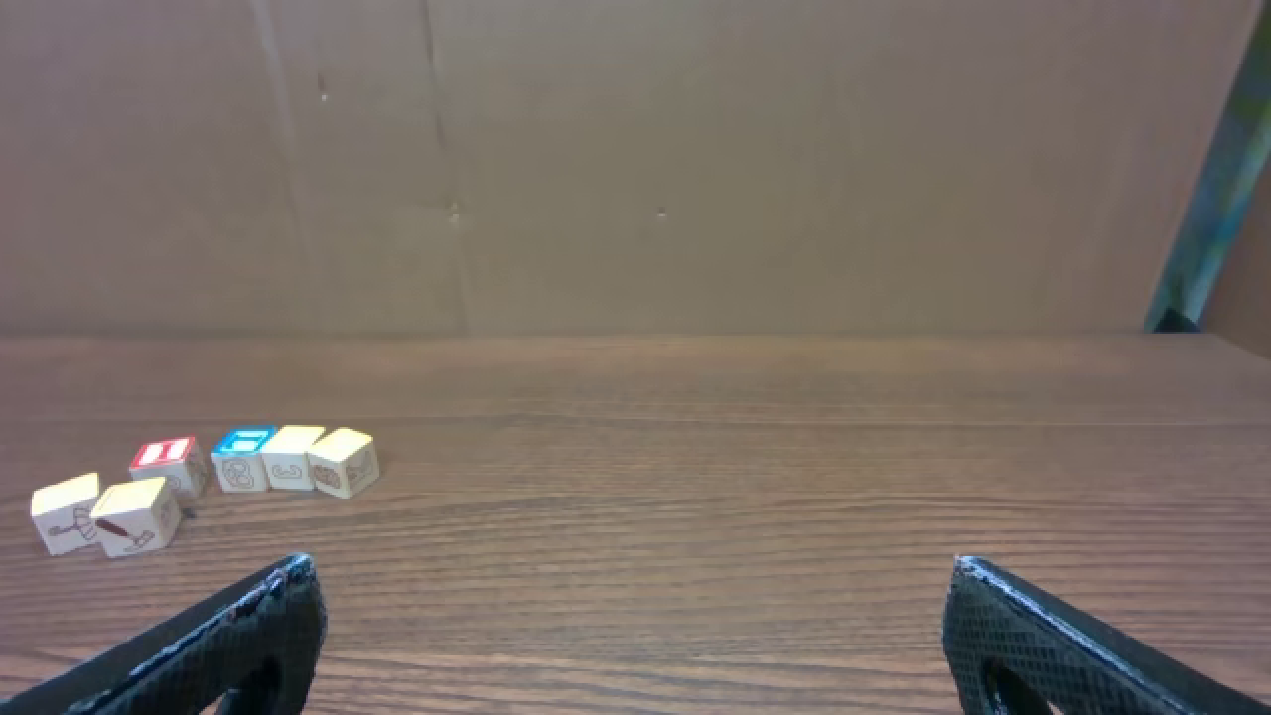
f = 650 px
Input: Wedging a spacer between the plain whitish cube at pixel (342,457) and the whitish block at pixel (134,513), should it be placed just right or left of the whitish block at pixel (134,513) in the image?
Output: Right
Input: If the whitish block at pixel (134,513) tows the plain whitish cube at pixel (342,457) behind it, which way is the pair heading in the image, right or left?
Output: Left
